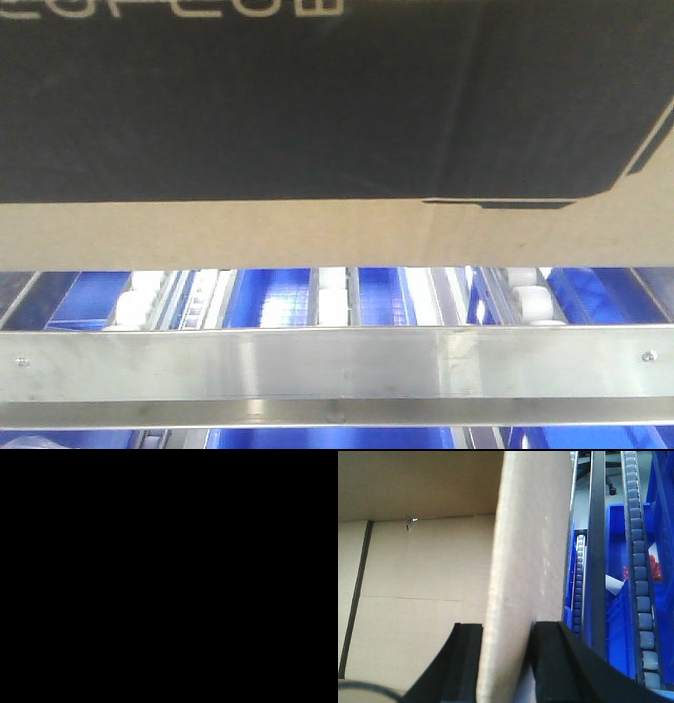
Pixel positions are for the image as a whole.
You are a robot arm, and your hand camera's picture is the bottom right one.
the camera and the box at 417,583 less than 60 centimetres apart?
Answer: yes
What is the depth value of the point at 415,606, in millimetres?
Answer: 372 millimetres
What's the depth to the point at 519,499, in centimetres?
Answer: 9.6 centimetres
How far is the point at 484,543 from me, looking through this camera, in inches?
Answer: 14.3 inches
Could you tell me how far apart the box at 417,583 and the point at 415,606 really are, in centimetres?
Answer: 3.4 centimetres
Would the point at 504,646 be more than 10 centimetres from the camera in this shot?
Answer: no
